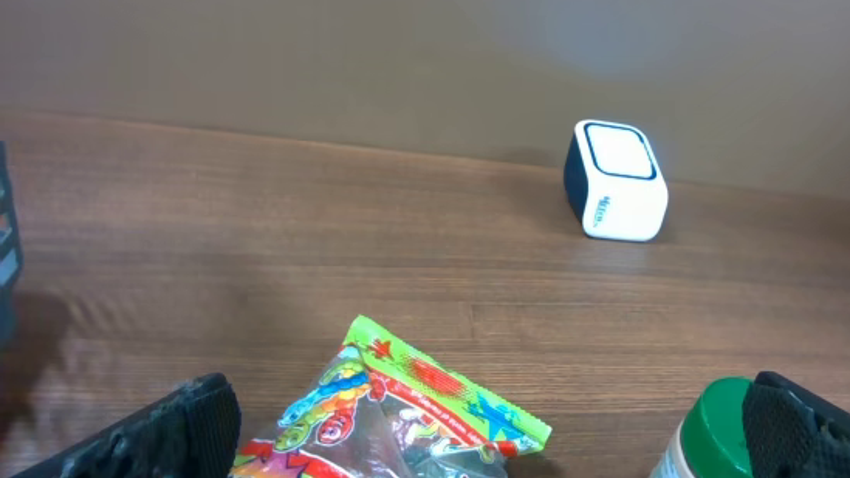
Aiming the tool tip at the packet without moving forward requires 2 inches left and 6 inches down.
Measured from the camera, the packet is 10 inches away.
